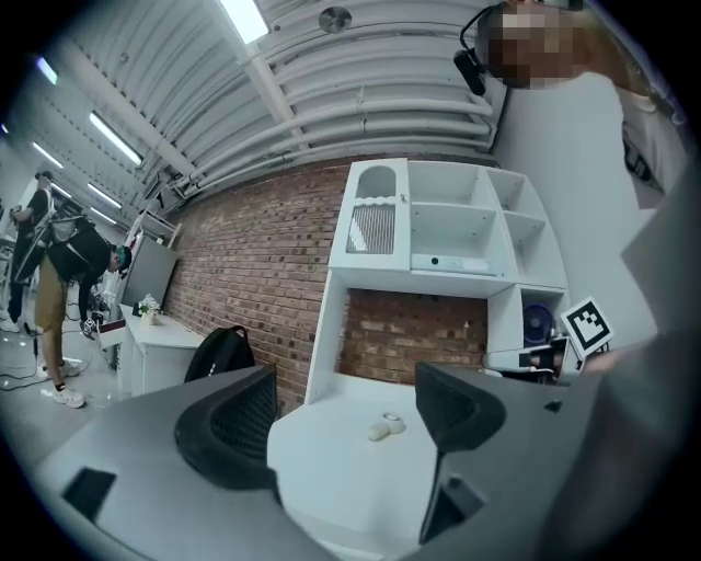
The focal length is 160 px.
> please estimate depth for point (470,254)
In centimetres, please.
I'd estimate 76.0 centimetres.
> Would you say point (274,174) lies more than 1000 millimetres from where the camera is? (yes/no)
Yes.
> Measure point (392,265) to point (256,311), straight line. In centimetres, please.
They're about 98.0 centimetres apart.
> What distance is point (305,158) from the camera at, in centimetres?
Looks like 146.6 centimetres.
